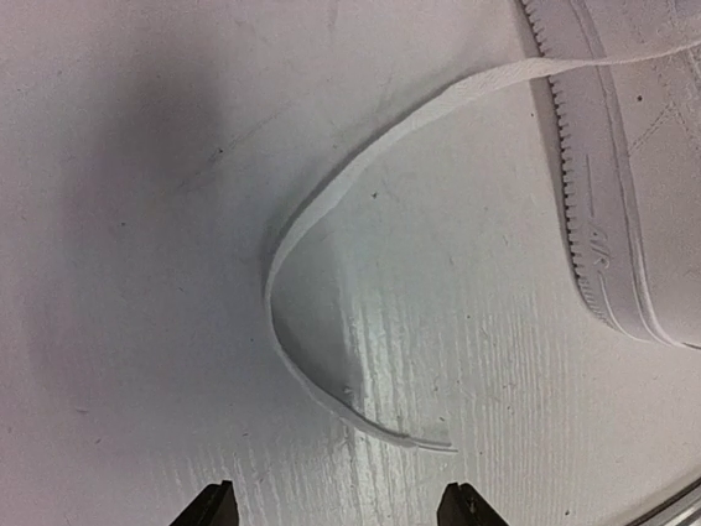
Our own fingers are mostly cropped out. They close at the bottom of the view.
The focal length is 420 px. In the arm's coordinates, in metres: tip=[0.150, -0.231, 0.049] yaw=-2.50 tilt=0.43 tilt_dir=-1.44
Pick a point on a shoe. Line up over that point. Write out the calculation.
Shoe: pixel (655, 130)
Where the gripper would land: (313, 425)
Error right in the image ≈ 0.100 m
Error up in the image ≈ 0.100 m
Image right, in the arm's axes = (cos(yaw), sin(yaw)) = (cos(-2.50), sin(-2.50)) = (-0.801, -0.598)
Image up, in the arm's axes = (-sin(yaw), cos(yaw)) = (0.598, -0.801)
Move = error right × image right + error up × image up = 0.100 × (-0.801, -0.598) + 0.100 × (0.598, -0.801) = (-0.020, -0.140) m
Target = tip + move = (0.150, -0.231) + (-0.020, -0.140) = (0.130, -0.371) m
Length of the move = √((-0.020)² + (-0.140)²) = 0.141 m
Lined up before the move (within 0.02 m)? 0.141 ≥ 0.02, so no
